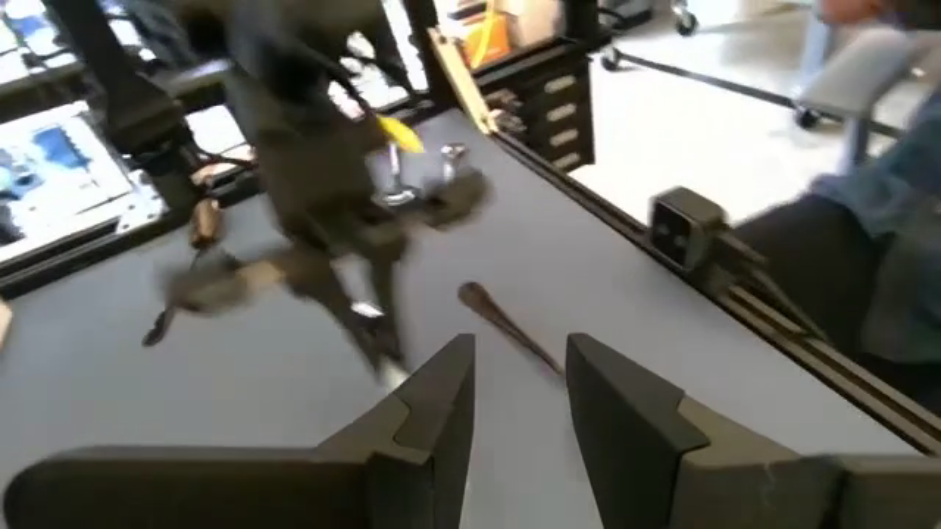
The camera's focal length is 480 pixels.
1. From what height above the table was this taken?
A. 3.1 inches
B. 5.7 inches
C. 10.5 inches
C. 10.5 inches
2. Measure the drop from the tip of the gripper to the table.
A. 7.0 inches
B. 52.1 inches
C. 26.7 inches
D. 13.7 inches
A. 7.0 inches
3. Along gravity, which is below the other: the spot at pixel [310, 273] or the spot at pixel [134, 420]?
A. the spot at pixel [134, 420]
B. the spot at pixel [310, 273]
A. the spot at pixel [134, 420]
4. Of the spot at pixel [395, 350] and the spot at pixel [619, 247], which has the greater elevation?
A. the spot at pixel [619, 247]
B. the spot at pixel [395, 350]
B. the spot at pixel [395, 350]
